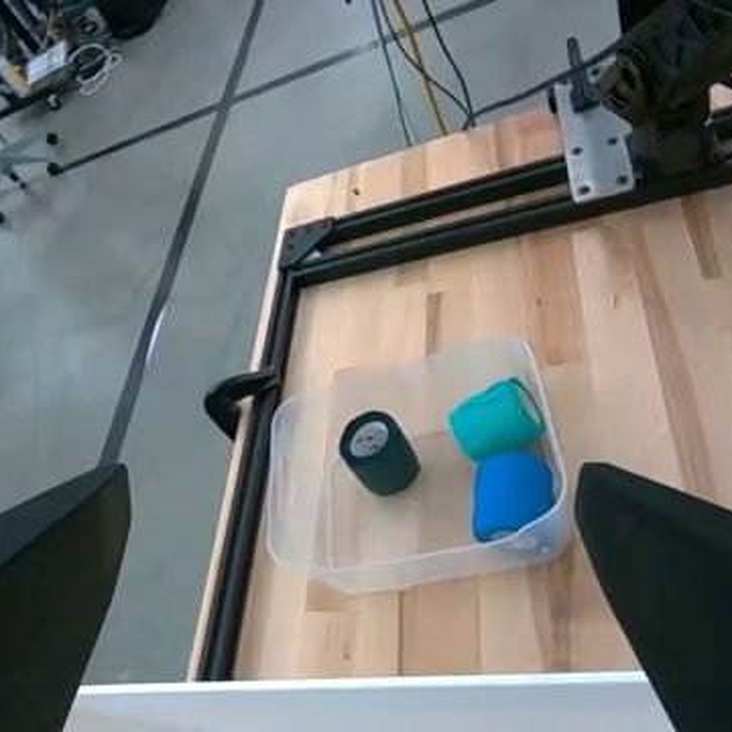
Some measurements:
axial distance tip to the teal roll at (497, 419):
12.3 inches.
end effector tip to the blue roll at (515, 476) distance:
13.6 inches.
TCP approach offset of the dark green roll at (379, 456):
13.1 inches.
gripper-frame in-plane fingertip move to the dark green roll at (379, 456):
1.9 inches to the right, 6.5 inches down.
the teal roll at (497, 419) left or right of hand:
Right.
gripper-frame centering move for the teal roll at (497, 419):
4.9 inches to the right, 5.0 inches down.
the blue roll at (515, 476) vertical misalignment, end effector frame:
6.0 inches down.
